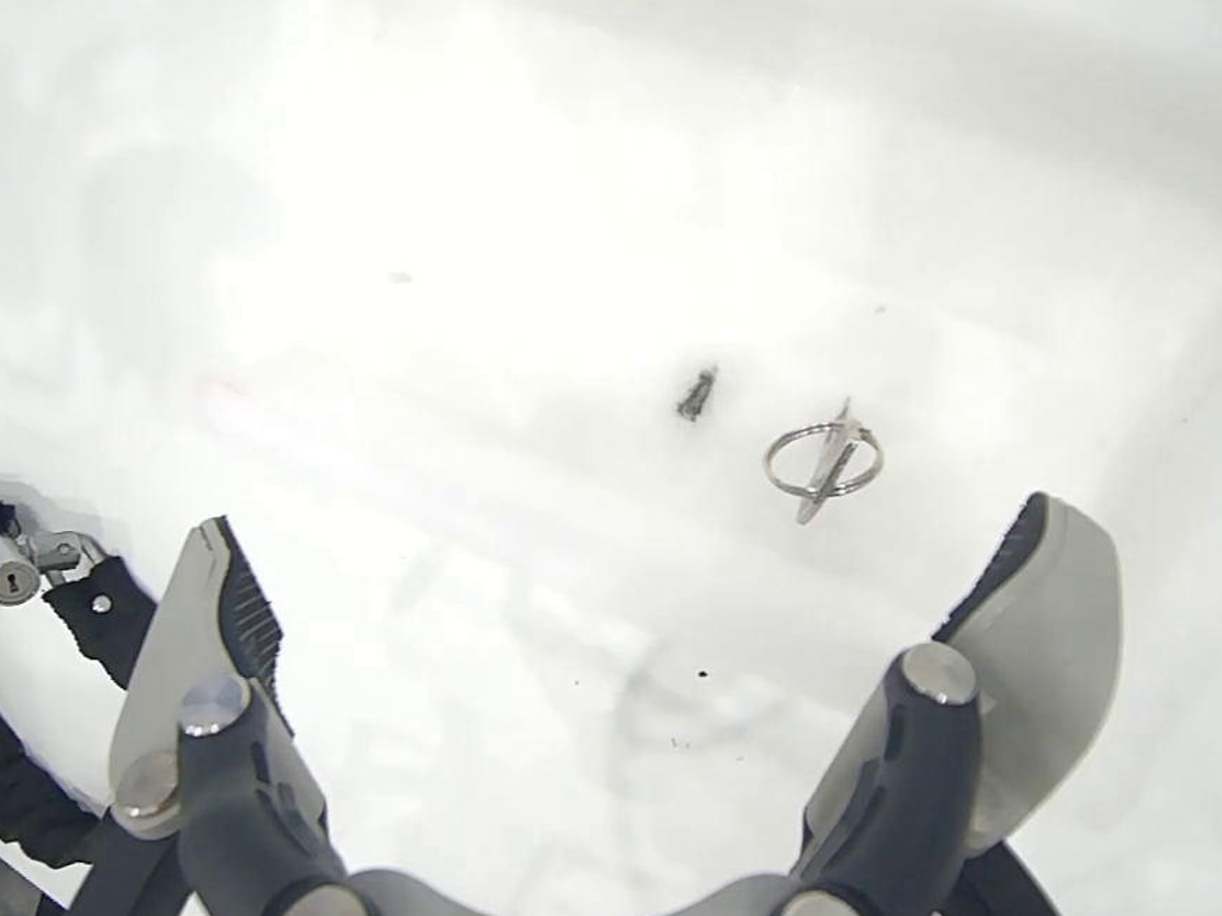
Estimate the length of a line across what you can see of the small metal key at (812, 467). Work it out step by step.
Real span ≈ 2.8 cm
Endpoints: (778, 489), (872, 430)
Span in pixels = √((872 - 778)² + (489 - 430)²) = 111 px
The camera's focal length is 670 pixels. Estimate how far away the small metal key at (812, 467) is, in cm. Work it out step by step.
Distance from the camera = focal length × real span / span in pixels = 670 × 2.8 / 111 = 16.9 cm
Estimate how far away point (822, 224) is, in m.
0.15
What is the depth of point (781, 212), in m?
0.16
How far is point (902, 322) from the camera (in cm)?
15.7
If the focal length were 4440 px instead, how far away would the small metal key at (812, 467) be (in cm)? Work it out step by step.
Distance from the camera = focal length × real span / span in pixels = 4440 × 2.8 / 111 = 112.0 cm
